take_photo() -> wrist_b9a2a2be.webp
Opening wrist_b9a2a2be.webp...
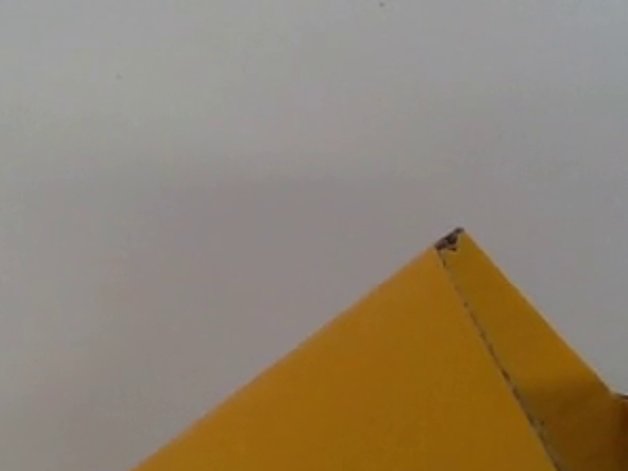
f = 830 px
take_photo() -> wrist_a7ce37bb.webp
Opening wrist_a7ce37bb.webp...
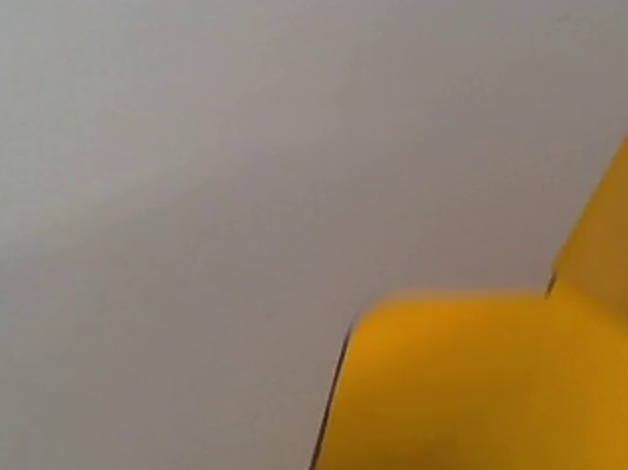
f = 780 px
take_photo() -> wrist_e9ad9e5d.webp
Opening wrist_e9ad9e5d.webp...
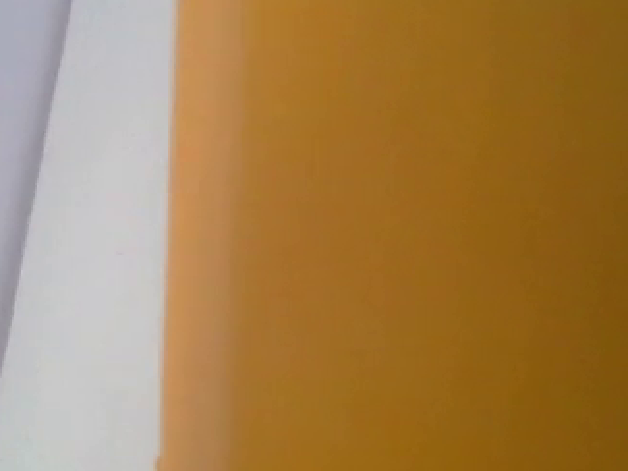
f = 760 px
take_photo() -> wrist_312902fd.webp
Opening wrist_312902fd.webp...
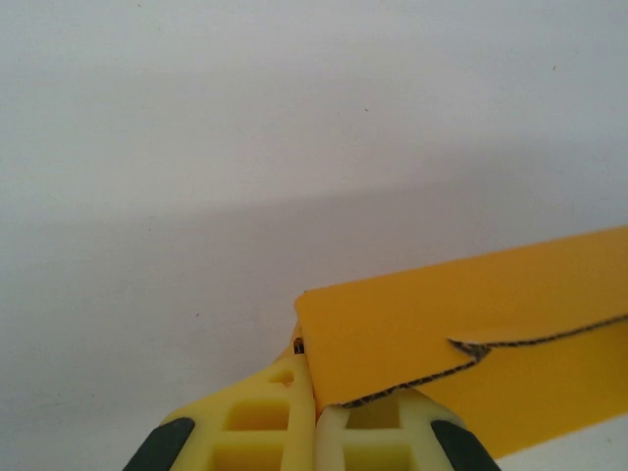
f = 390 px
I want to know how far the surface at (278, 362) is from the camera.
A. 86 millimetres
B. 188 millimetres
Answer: A. 86 millimetres
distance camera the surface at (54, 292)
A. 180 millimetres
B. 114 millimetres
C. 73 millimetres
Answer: A. 180 millimetres
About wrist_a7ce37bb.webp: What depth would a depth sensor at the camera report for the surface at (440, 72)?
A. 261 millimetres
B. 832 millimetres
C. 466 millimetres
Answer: A. 261 millimetres
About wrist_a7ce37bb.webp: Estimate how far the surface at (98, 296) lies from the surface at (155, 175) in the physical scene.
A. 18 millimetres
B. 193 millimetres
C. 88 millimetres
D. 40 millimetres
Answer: D. 40 millimetres
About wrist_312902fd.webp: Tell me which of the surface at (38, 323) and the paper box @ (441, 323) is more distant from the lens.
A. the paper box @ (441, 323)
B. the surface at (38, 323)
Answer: B. the surface at (38, 323)
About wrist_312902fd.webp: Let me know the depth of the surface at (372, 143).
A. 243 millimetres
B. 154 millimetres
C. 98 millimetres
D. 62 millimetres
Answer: A. 243 millimetres
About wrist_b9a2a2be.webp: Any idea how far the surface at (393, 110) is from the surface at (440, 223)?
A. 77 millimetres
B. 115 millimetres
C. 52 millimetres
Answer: C. 52 millimetres
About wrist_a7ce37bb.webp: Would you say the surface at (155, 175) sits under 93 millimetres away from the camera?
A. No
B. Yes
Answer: A. No
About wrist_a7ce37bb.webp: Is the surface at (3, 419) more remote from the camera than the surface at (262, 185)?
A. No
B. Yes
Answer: A. No
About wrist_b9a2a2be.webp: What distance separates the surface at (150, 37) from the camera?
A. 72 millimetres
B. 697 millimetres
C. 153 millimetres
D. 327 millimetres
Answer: D. 327 millimetres
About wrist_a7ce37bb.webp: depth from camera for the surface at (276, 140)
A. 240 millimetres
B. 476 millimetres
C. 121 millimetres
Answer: A. 240 millimetres
